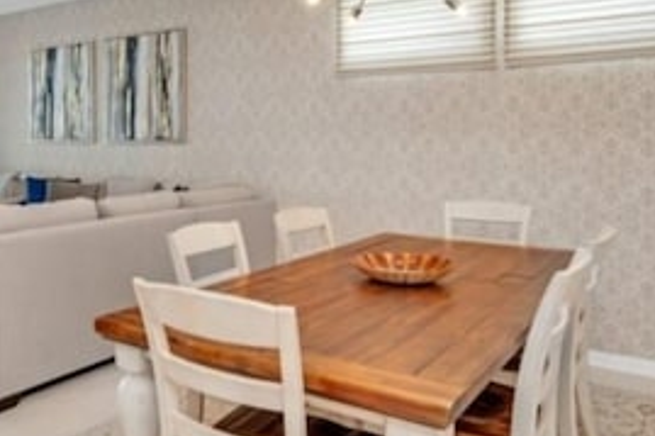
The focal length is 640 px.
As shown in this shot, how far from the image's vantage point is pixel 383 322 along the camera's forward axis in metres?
1.80

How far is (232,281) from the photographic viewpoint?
2233 mm

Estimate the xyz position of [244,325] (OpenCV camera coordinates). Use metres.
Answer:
(-0.18, 0.21, 1.29)

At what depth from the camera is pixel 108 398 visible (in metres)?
3.01

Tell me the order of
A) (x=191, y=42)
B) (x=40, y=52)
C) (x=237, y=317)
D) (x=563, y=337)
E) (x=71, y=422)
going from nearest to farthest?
(x=237, y=317) < (x=563, y=337) < (x=71, y=422) < (x=191, y=42) < (x=40, y=52)

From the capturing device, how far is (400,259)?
238cm

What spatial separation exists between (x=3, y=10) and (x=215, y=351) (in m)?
6.11

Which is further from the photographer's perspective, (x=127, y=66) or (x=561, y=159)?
(x=127, y=66)

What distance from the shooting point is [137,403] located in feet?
5.73

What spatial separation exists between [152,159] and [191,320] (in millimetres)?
4359

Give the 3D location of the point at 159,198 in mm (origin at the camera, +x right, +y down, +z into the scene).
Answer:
(-1065, -126, 3823)

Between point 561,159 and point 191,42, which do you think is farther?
point 191,42

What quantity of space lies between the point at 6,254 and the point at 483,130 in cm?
278

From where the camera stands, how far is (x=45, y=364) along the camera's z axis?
2959 mm

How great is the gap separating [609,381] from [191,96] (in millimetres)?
3477

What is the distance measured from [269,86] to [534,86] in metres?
1.86

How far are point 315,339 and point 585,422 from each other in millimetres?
1532

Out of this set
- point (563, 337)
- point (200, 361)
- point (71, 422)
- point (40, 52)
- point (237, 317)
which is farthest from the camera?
point (40, 52)

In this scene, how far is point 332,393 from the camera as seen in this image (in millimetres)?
1404

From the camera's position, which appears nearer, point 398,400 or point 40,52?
point 398,400

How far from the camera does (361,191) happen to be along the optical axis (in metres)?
4.43

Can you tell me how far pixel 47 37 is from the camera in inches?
235

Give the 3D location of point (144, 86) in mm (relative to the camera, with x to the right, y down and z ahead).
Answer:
(-1628, -1157, 5310)
